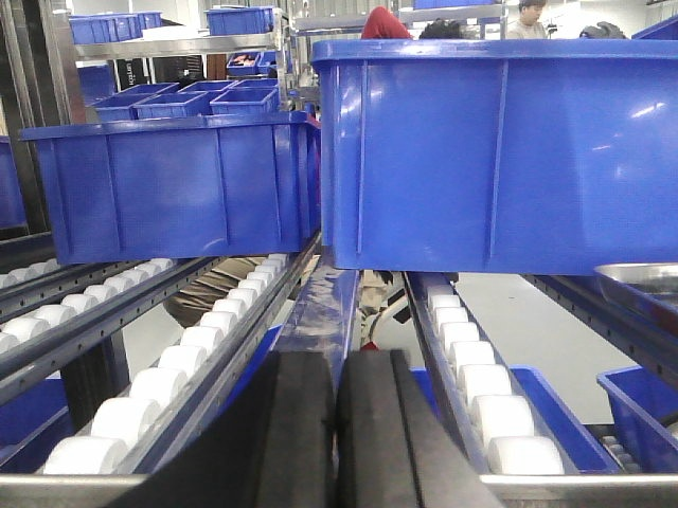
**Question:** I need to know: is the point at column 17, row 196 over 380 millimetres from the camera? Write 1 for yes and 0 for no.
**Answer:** 1

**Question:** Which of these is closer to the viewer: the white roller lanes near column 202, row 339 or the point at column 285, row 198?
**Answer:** The white roller lanes near column 202, row 339.

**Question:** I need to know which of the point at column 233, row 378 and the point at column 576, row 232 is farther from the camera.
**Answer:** The point at column 576, row 232.

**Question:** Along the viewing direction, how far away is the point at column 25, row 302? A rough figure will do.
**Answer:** 538 millimetres.

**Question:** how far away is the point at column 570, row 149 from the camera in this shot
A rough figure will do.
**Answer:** 399 millimetres.

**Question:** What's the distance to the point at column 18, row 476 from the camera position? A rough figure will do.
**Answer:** 186 millimetres.

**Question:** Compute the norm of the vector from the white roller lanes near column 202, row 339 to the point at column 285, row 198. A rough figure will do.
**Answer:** 300 millimetres.

